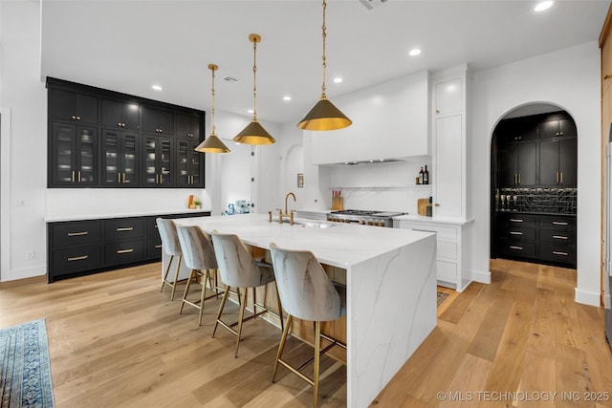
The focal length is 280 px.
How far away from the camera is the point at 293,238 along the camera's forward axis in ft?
7.48

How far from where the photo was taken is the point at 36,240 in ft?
13.6

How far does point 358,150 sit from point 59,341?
4.15 meters

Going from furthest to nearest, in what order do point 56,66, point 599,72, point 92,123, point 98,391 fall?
point 92,123 → point 56,66 → point 599,72 → point 98,391

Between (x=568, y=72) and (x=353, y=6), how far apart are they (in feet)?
8.64

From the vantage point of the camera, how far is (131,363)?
209 cm

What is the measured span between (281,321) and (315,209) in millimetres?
3257

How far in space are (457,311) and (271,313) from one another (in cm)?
192

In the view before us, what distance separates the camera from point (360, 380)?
161 centimetres

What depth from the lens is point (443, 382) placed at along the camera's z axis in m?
1.86

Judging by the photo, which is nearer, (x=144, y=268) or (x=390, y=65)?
(x=390, y=65)

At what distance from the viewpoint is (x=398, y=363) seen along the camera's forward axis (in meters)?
1.96

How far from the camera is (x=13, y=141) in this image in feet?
12.9

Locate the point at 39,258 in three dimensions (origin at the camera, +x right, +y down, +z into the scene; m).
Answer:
(-3.93, 0.80, 4.18)

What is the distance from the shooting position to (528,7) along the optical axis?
2.46 metres

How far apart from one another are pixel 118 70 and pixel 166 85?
0.67 metres

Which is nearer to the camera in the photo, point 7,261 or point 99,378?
point 99,378

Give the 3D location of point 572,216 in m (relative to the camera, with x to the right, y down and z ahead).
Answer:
(4.10, 0.19, 4.36)

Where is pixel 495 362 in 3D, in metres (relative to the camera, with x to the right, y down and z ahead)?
(1.38, 1.16, 2.06)

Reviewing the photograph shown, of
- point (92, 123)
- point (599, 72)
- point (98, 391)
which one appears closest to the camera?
point (98, 391)

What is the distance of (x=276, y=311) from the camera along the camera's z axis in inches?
105

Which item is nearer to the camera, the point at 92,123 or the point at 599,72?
the point at 599,72

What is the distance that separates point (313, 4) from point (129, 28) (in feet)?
5.95
